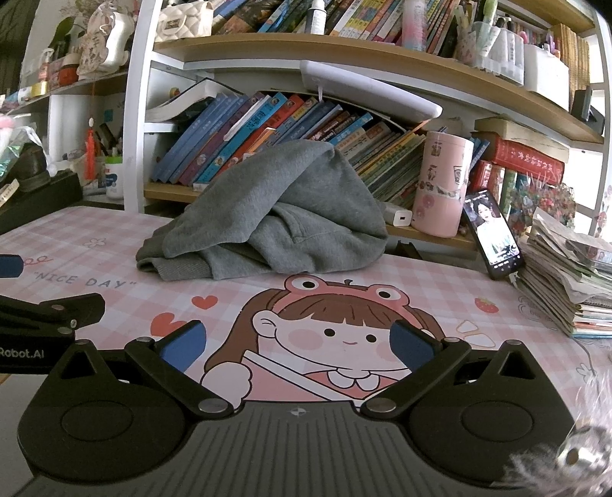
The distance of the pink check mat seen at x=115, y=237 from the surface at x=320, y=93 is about 39.0 centimetres.
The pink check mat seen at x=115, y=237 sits 37.2 centimetres from the camera.
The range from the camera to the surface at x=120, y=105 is 70.7 centimetres.
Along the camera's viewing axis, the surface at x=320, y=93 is 40.5 centimetres out.
